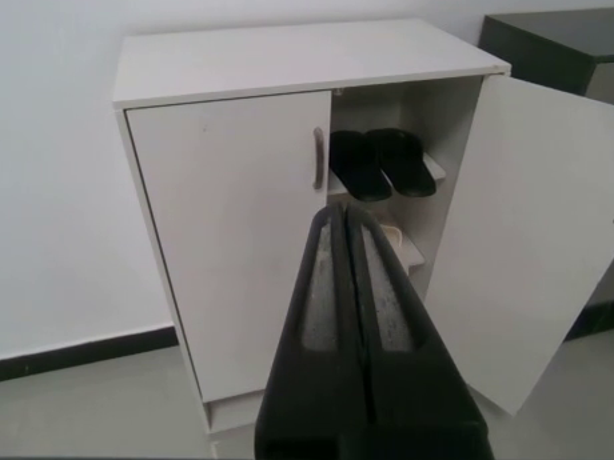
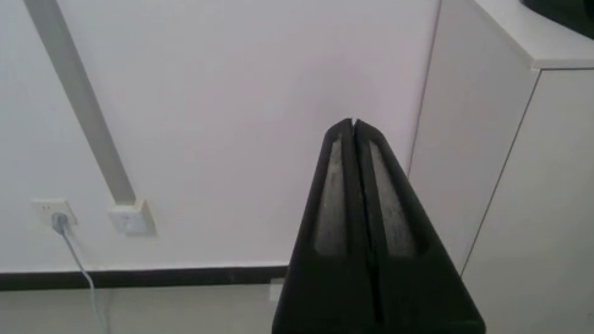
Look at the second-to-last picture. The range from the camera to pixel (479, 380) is 82.4 cm.
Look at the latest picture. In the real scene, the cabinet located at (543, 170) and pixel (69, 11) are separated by 61.3 cm, point to point.
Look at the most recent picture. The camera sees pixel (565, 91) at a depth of 31.5 cm.
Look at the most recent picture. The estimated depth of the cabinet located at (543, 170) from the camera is 37.3 cm.
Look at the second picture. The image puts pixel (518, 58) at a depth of 33.6 cm.
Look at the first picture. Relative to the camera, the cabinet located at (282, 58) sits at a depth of 54.9 cm.
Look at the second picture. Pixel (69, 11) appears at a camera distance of 55.3 cm.
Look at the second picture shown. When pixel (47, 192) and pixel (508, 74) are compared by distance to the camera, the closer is pixel (508, 74).
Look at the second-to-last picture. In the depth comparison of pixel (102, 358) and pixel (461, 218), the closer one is pixel (461, 218).
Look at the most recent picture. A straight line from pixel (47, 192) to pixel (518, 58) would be 81.8 cm long.
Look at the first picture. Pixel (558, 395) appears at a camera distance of 100.5 cm.
